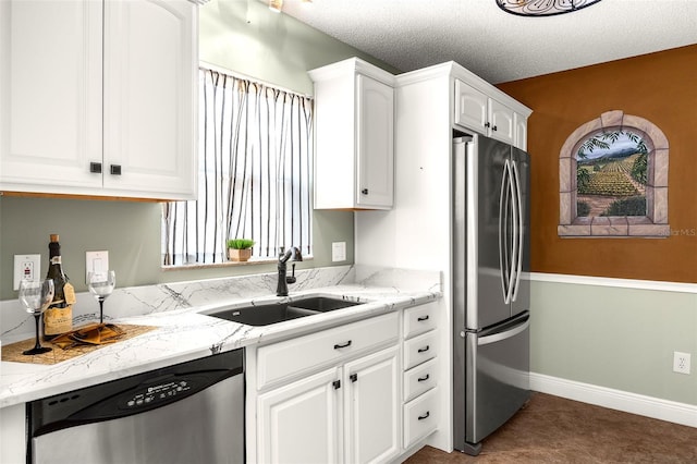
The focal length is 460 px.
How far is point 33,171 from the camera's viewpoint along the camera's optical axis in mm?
1383

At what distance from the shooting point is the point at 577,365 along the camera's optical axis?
346 centimetres

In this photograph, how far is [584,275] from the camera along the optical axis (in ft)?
11.3

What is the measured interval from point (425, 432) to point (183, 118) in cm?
206

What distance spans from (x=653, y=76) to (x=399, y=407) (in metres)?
2.84

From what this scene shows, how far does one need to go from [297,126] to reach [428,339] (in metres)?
1.47

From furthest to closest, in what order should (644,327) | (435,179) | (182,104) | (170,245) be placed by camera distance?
(644,327) > (435,179) > (170,245) > (182,104)

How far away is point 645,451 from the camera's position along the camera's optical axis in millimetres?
2650

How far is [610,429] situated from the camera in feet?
9.60

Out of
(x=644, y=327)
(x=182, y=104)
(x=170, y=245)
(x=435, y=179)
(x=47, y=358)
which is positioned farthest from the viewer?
(x=644, y=327)

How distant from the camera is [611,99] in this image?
10.9 feet

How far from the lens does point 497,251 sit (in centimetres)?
278

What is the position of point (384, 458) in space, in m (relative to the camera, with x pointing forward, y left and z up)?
(2.26, -0.18, -1.12)

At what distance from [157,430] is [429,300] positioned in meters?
1.60

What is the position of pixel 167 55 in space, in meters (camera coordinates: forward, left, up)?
(1.73, 0.68, 0.67)

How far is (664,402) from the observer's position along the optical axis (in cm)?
311

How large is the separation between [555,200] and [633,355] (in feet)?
4.03

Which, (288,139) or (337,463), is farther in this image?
(288,139)

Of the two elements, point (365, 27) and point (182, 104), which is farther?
point (365, 27)

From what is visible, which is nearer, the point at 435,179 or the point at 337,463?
the point at 337,463

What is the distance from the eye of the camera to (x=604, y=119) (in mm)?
3342

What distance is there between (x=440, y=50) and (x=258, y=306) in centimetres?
215

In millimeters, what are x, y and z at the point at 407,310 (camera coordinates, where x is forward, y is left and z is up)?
(2416, -314, -417)
